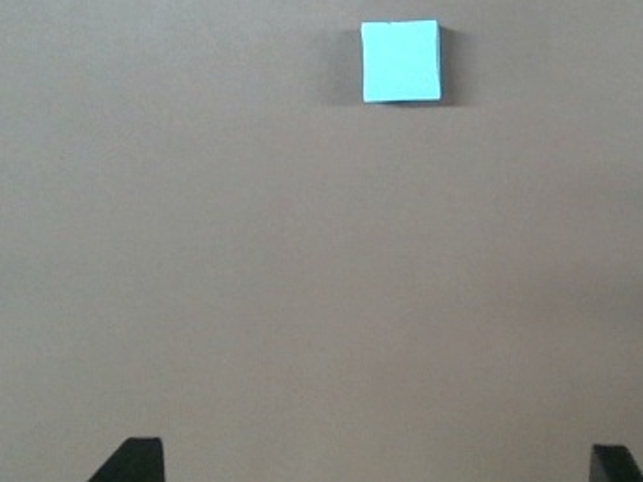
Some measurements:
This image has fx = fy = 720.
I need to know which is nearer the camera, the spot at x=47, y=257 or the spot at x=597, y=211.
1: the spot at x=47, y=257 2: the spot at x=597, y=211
2

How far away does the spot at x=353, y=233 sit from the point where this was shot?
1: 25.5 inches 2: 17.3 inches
1

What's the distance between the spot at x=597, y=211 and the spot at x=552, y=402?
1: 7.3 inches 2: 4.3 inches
1

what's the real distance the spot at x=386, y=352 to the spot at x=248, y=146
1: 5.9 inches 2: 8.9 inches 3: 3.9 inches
2

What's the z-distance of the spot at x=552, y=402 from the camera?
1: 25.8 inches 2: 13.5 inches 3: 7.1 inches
1

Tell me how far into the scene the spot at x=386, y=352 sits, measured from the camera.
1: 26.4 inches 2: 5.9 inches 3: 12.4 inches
1

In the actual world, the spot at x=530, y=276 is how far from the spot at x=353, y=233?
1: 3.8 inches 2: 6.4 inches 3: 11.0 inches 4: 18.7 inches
2

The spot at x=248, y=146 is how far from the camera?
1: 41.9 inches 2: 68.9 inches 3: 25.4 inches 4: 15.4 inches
3

